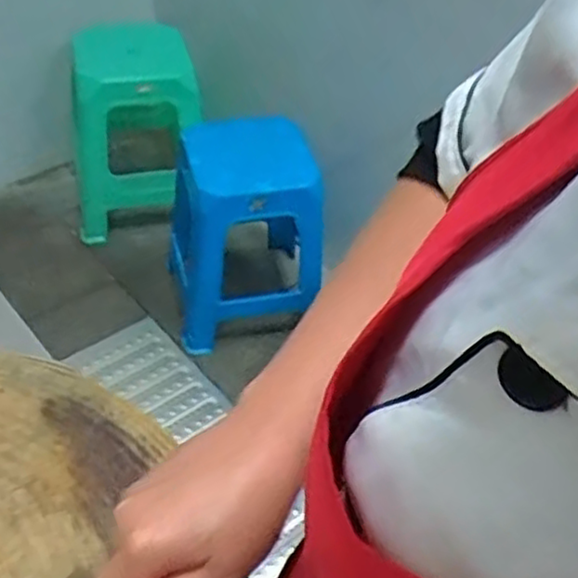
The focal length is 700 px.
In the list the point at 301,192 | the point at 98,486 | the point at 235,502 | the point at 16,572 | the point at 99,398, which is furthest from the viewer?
the point at 301,192

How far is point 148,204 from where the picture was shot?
204.1 centimetres

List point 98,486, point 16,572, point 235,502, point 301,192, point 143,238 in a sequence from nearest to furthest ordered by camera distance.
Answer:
point 235,502 → point 16,572 → point 98,486 → point 301,192 → point 143,238

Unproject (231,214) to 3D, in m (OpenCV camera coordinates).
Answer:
(-0.121, -0.157, 1.484)

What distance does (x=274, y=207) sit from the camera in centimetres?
155.6

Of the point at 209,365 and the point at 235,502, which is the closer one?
the point at 235,502

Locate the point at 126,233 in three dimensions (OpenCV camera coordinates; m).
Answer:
(-0.467, -0.159, 2.019)

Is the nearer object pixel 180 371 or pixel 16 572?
pixel 16 572

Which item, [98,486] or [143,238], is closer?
[98,486]

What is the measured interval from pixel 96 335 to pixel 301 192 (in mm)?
626

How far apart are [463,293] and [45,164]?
2.220 meters

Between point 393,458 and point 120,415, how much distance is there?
12.59 inches

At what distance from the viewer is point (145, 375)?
1.698 metres

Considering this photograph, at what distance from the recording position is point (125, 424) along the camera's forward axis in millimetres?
491

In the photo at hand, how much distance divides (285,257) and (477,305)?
6.252ft

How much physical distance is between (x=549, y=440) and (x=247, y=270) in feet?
6.130

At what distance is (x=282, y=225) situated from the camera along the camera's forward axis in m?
2.055

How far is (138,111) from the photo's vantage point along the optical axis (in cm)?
203.7

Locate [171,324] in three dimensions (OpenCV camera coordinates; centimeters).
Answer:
(-31.0, 9.4, 183.9)

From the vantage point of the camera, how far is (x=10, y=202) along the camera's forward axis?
7.437 feet

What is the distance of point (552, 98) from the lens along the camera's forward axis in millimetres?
262

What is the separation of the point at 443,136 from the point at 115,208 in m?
1.715

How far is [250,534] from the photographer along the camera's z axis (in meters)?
0.327
